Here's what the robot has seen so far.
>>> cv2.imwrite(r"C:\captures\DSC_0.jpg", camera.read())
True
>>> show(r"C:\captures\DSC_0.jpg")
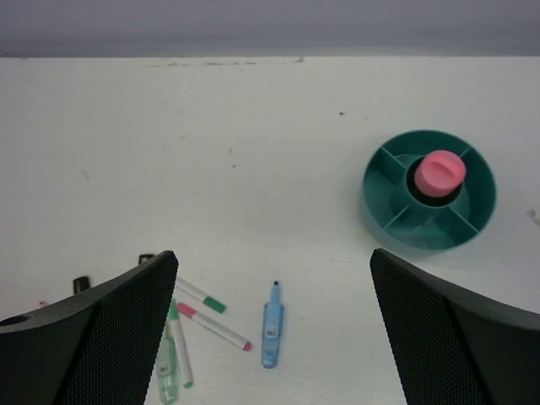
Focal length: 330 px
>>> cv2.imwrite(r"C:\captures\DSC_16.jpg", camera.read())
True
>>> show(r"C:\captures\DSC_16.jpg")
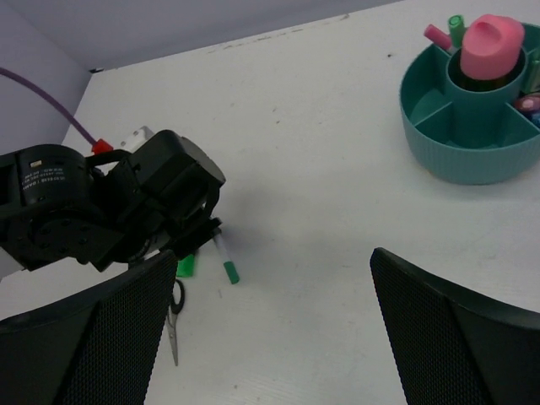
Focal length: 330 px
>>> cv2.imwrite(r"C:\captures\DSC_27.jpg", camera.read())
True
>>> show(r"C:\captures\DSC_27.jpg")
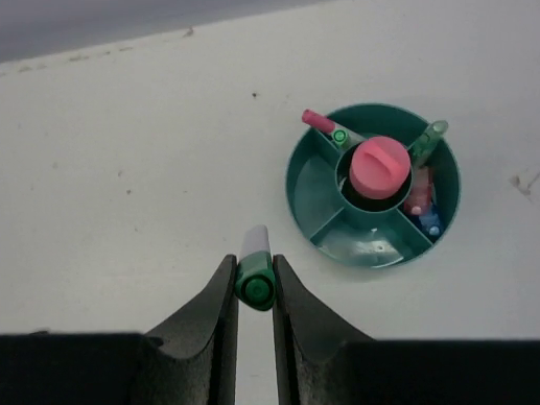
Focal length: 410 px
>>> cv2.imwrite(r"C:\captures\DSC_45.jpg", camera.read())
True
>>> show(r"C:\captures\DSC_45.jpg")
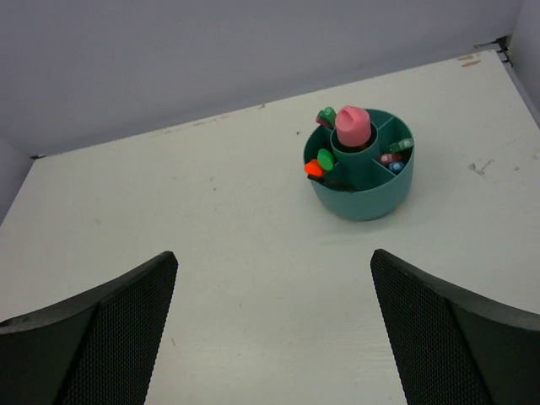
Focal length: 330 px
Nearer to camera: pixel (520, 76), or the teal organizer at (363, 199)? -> the teal organizer at (363, 199)
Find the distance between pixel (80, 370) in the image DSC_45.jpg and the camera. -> about 7.6cm
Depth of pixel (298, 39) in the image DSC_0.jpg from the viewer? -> about 56.6cm
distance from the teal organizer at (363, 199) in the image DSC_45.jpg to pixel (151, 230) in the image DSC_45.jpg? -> about 39.9cm
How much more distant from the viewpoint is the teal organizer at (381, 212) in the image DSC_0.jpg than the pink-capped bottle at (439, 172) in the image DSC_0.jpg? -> about 9.5cm
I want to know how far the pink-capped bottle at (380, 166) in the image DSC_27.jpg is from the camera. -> about 29.7cm
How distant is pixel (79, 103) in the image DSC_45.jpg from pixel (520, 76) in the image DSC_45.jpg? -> about 90.1cm
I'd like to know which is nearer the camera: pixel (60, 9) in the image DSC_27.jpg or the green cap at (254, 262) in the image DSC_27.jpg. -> the green cap at (254, 262) in the image DSC_27.jpg
